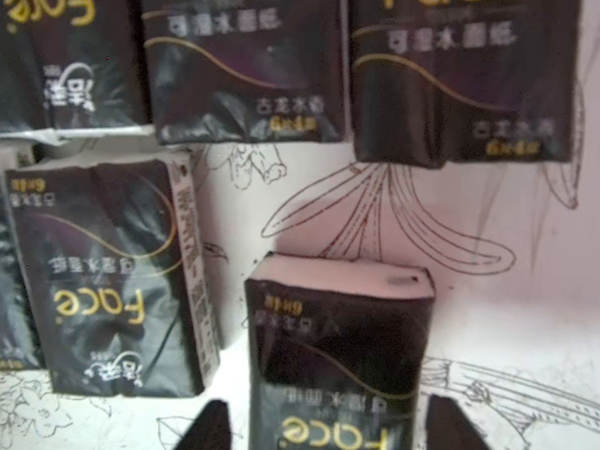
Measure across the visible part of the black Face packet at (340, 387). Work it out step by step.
Real size: about 3.9 cm
Opposite edges: (251, 378), (416, 396)
Apparent size = sqrt((416 - 251)^2 + (396 - 378)^2) = 166 px
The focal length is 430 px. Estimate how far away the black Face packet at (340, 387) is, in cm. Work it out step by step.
Distance from the camera = focal length * real size / apparent size = 430 * 3.9 / 166 = 10.1 cm
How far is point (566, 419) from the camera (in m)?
0.122
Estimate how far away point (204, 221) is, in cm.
12.8
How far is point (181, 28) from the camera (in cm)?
9.4
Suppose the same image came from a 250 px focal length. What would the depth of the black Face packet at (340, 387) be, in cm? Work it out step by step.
Distance from the camera = focal length * real size / apparent size = 250 * 3.9 / 166 = 5.9 cm
